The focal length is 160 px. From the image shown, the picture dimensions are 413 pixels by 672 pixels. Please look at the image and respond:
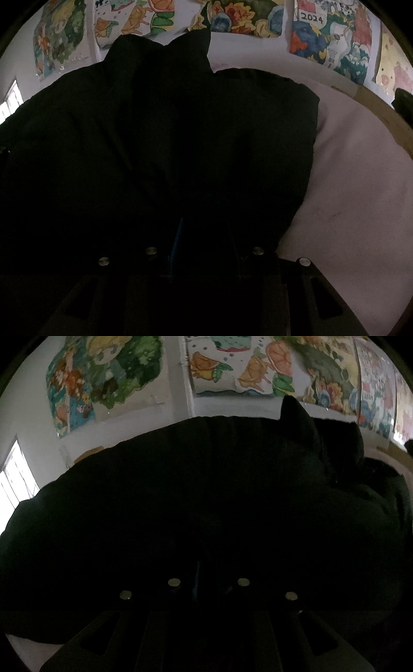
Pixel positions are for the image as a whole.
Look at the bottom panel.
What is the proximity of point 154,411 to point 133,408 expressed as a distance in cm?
6.4

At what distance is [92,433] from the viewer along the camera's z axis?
36.7 centimetres

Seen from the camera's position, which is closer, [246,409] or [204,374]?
[204,374]

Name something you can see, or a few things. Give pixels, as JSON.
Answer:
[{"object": "large black garment", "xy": [181, 491]}, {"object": "bright window", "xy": [12, 481]}]

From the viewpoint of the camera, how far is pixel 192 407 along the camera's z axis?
33.7 centimetres

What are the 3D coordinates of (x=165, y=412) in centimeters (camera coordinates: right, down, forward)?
(-10.9, -25.0, 34.5)

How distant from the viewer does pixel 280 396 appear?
298 millimetres

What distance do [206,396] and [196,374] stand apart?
6.3 centimetres

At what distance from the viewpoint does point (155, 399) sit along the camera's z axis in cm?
31.7

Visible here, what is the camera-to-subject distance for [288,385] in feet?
0.888

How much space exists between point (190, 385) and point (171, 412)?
0.086m

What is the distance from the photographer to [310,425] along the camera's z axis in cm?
20.4

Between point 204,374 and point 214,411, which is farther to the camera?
point 214,411

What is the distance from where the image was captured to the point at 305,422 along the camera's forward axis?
204 millimetres

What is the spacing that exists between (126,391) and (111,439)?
162mm

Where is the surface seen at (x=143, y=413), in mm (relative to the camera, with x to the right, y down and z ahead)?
(-173, -258, 342)

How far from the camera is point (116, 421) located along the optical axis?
0.349 meters

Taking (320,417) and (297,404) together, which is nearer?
(297,404)
